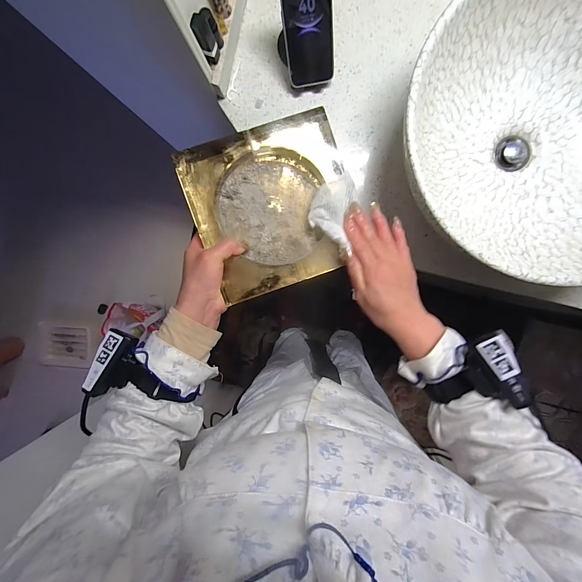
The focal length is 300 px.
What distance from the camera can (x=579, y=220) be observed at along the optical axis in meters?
0.468

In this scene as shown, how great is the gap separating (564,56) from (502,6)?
14.2 cm

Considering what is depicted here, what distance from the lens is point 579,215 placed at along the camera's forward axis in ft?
1.547

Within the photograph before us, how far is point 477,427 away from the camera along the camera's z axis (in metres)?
0.288

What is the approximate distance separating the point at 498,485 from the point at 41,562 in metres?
0.368

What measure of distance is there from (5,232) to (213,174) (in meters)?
1.715

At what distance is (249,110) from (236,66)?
84 mm

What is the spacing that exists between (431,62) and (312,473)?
1.674 feet

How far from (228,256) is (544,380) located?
162.6 cm

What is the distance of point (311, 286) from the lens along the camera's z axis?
1.173 m

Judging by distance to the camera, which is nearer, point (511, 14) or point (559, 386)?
point (511, 14)

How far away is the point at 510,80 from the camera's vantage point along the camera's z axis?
480 millimetres

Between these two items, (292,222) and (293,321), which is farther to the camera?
(293,321)

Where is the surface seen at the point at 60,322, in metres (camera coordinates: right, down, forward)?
(-1.027, 0.139, 1.314)

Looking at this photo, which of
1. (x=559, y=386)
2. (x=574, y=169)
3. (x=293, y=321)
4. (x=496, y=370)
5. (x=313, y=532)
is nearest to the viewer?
(x=313, y=532)

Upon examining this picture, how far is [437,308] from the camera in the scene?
1.338 meters

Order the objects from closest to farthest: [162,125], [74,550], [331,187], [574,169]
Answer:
[74,550] < [331,187] < [574,169] < [162,125]

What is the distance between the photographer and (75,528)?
0.213 meters

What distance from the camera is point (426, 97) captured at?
428 mm

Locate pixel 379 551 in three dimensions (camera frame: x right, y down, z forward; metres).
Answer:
(0.051, 0.149, 0.169)

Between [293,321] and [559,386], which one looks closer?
[293,321]

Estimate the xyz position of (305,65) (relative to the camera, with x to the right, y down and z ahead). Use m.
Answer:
(0.025, -0.390, 0.511)

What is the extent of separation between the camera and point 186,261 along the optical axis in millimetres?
360
